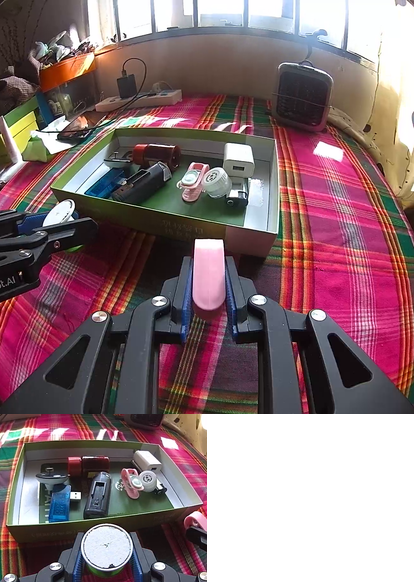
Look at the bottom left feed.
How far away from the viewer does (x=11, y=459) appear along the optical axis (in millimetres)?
229

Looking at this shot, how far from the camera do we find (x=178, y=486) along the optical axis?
0.237 meters

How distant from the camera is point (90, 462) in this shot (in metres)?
0.207

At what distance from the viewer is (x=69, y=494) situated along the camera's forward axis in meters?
0.180

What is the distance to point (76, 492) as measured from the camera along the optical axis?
7.58 inches

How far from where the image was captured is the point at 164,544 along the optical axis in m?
0.177

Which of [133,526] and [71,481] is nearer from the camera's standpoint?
[133,526]

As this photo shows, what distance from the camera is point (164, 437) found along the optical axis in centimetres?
41.3

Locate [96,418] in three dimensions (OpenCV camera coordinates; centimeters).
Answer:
(-2.2, -23.3, 40.7)

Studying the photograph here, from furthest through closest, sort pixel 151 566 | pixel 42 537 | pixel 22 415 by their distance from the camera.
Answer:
pixel 22 415
pixel 42 537
pixel 151 566

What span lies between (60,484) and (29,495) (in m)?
0.045

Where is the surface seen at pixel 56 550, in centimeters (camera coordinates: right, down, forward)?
(-4.9, 5.5, 15.0)

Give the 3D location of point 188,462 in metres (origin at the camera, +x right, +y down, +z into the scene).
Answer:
(0.210, -0.087, 0.335)

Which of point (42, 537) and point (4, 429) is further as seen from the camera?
point (4, 429)

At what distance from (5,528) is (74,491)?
0.334ft

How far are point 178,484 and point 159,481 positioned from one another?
0.110 feet

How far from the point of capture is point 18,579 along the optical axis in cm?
6.7

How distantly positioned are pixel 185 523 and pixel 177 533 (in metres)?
0.037

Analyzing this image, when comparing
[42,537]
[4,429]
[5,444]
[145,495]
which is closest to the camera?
[42,537]

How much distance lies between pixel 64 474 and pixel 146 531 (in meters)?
0.127

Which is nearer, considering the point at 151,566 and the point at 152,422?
the point at 151,566

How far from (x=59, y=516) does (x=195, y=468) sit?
0.335m

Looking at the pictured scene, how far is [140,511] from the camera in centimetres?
20.3
